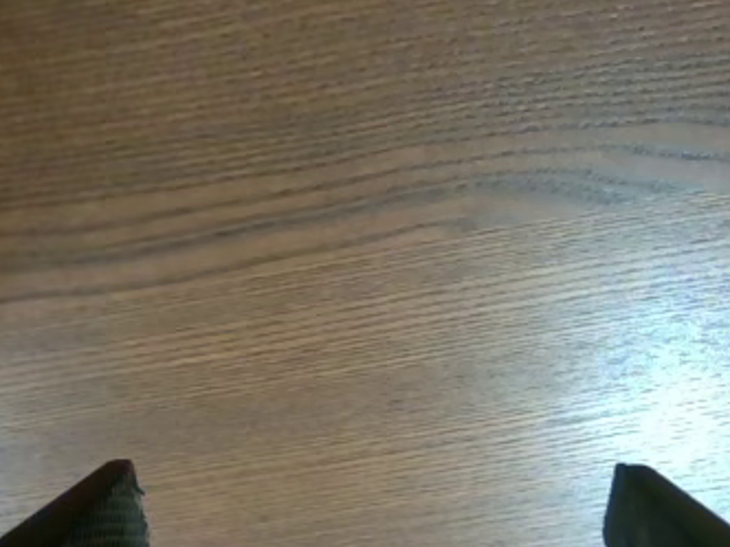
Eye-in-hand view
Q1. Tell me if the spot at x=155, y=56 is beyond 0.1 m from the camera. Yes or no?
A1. Yes.

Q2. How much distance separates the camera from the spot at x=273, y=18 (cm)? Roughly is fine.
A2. 19 cm.

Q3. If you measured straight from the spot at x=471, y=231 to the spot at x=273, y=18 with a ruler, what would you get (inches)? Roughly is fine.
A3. 3 in.

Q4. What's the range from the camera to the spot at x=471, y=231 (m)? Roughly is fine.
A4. 0.21 m.

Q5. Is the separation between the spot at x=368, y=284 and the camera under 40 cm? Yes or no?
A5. Yes.

